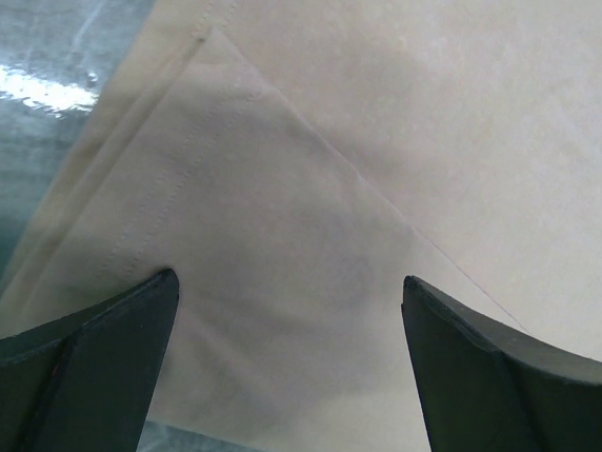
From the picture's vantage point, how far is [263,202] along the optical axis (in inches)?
6.30

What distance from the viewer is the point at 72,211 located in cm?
13.6

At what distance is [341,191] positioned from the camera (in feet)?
0.56

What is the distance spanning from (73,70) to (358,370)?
167mm

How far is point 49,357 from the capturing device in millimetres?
78

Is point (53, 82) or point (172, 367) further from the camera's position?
point (172, 367)

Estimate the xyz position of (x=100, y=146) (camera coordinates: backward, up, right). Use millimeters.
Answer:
(-136, 26, -66)

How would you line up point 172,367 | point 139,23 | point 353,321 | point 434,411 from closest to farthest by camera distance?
point 434,411, point 139,23, point 172,367, point 353,321

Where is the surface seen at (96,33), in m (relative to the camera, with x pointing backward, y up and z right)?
(-0.129, 0.060, -0.064)

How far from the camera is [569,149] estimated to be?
223 mm

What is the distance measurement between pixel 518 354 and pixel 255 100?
0.386 ft

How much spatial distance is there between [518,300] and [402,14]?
164 millimetres

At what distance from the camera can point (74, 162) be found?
134mm

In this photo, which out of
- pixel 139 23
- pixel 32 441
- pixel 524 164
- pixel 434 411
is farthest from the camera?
pixel 524 164

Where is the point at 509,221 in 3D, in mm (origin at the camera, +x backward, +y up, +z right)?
(-215, 2, 110)

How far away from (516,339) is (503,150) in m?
0.14

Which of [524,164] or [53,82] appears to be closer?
[53,82]

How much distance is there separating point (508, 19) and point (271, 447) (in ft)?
0.74

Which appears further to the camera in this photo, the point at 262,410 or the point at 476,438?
the point at 262,410

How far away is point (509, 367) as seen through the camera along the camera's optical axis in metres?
0.07

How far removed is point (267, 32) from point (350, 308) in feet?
0.39

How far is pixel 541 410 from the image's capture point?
2.39 inches

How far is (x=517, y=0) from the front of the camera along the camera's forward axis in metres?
0.19
